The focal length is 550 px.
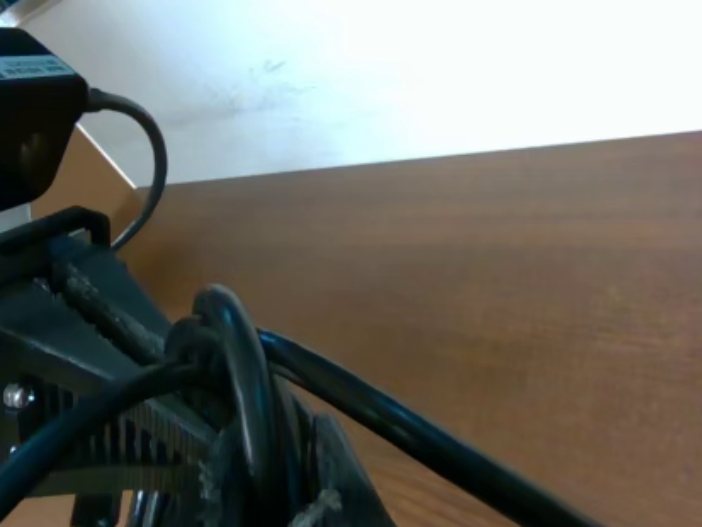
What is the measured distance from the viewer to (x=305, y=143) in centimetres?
78.7

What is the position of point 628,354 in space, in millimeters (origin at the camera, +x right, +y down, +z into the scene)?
(202, 66, 433)

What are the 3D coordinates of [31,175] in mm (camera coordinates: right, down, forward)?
(-88, -24, 142)

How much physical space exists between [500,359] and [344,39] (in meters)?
0.388

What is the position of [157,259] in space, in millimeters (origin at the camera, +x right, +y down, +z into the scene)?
(-309, -7, 851)

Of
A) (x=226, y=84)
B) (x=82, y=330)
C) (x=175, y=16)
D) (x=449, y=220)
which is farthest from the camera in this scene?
(x=226, y=84)

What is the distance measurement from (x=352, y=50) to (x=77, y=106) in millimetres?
536

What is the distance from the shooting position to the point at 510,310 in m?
0.504

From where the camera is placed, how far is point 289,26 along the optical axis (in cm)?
63.9

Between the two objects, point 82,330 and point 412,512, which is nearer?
point 82,330

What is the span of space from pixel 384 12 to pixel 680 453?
46.5cm

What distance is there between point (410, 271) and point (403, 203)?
0.381 ft

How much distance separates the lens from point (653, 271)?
47.1cm

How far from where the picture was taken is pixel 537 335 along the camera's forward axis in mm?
476

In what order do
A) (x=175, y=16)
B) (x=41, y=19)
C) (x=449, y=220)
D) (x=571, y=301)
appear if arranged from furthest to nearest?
(x=41, y=19) → (x=175, y=16) → (x=449, y=220) → (x=571, y=301)

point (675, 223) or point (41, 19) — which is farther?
point (41, 19)

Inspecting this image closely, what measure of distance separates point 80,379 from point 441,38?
0.541 metres

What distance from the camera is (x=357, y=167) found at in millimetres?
772

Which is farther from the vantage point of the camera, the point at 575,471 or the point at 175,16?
the point at 175,16

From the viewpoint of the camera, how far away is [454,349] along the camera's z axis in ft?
1.640

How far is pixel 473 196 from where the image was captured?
626mm

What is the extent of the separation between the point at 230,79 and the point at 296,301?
336 millimetres

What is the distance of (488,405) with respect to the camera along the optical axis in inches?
17.74
